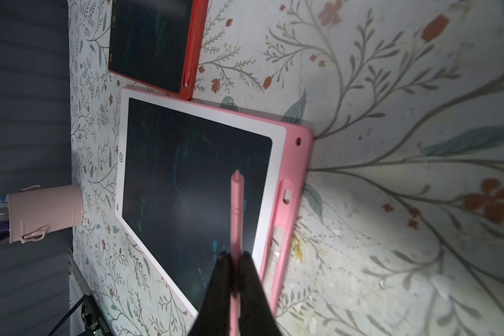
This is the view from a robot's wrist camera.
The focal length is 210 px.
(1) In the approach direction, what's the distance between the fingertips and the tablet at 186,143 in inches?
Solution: Roughly 5 in.
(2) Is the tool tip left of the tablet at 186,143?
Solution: No.
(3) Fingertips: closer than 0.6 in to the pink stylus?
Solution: No.
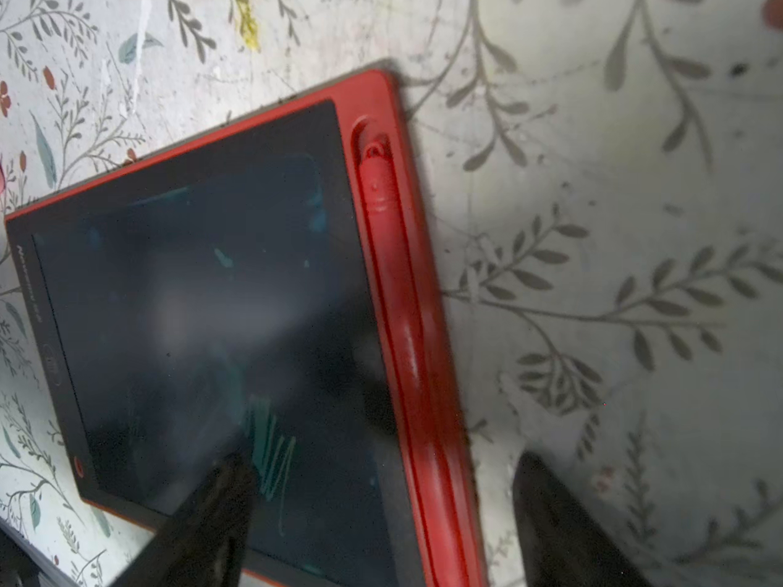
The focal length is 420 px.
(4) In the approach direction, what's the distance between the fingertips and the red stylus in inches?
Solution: Roughly 1 in.
